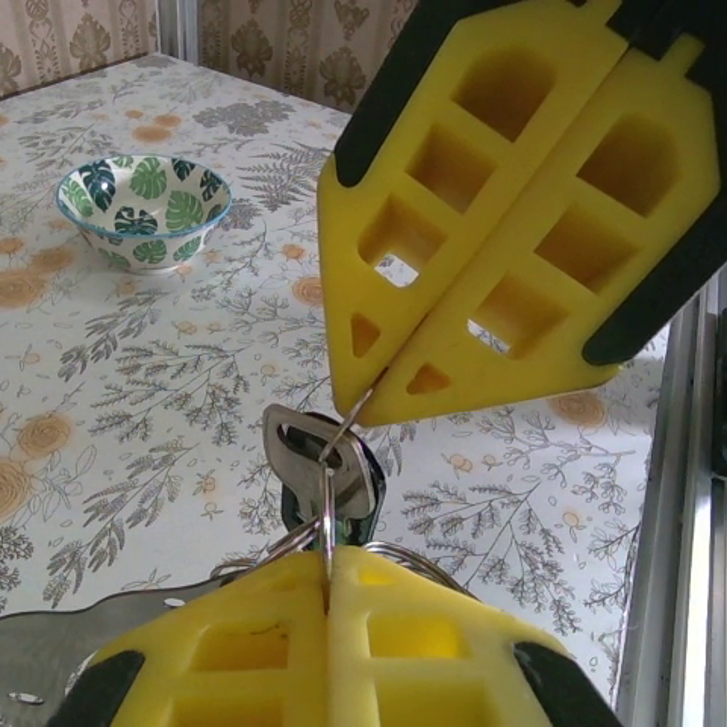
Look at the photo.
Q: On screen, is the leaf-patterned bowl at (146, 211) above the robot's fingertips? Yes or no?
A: Yes.
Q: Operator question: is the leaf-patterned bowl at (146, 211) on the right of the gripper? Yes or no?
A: No.
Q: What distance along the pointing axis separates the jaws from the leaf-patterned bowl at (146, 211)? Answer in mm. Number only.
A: 415
